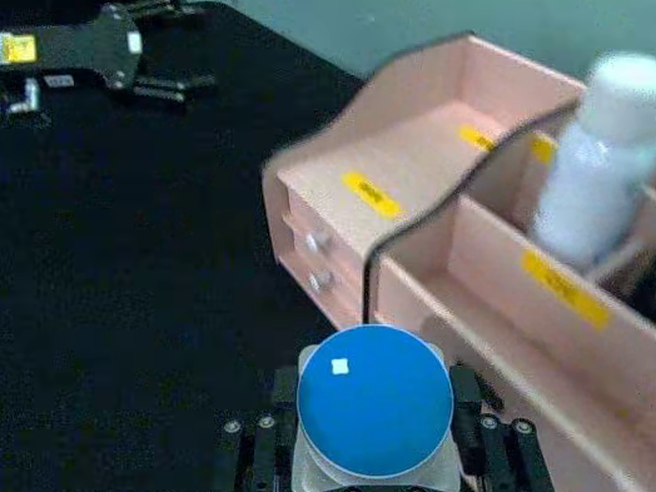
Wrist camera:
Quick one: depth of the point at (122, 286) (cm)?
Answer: Roughly 37.6 centimetres.
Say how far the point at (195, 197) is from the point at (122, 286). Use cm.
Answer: Somewhere around 11.1 centimetres.
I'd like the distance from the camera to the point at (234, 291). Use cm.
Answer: It's 36.9 centimetres away.
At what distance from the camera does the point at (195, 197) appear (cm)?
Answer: 45.1 centimetres.
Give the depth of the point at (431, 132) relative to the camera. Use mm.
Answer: The depth is 364 millimetres.
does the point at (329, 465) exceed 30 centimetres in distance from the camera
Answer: no
